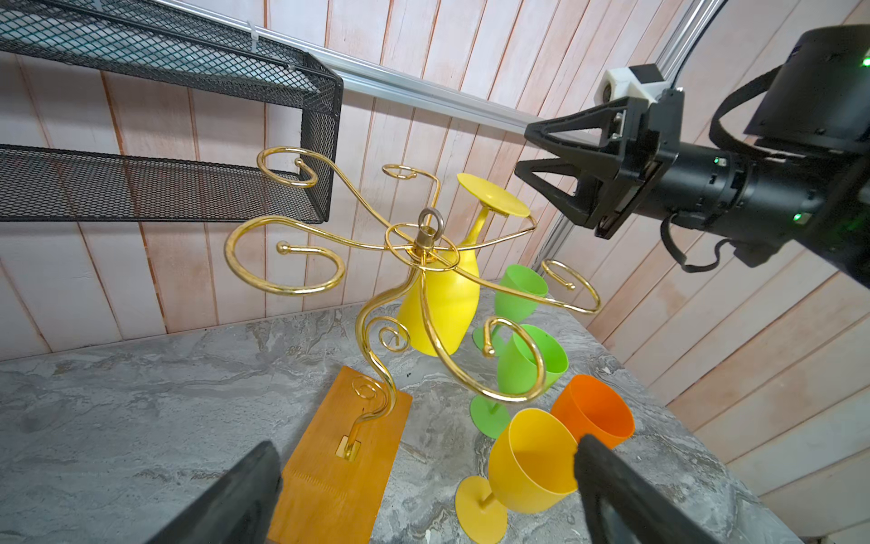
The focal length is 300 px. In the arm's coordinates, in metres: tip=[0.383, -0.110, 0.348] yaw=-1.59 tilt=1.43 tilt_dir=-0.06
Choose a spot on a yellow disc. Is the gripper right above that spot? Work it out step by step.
Yellow disc: at (496, 195)
Where the gripper would land: below the image
Offset right in the image ≈ 0.063 m
Offset up in the image ≈ 0.219 m
Image right, in the arm's axes = (cos(yaw), sin(yaw)) = (cos(-1.59), sin(-1.59)) = (-0.019, -1.000)
Image up, in the arm's axes = (-sin(yaw), cos(yaw)) = (1.000, -0.019)
Move = offset right × image right + offset up × image up = 0.063 × (-0.019, -1.000) + 0.219 × (1.000, -0.019) = (0.218, -0.067) m
Goal = tip + move = (0.383, -0.110) + (0.218, -0.067) = (0.601, -0.177) m
Distance to move = √(0.218² + (-0.067)²) = 0.228 m
Lined up (within 0.02 m)? 0.228 ≥ 0.02, so no
